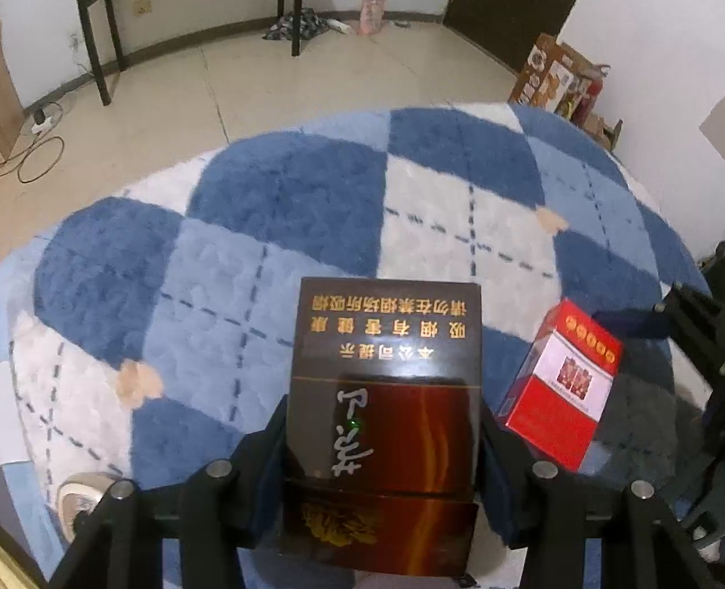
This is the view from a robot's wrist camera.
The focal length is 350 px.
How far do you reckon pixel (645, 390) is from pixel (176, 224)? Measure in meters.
0.340 meters.
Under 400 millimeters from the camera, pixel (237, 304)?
Yes.
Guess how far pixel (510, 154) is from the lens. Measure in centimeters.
24.9 centimeters.
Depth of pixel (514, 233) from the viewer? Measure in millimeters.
215 millimeters.
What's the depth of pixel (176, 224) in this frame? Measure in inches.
7.3 inches.
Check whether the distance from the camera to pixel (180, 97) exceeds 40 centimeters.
Yes.
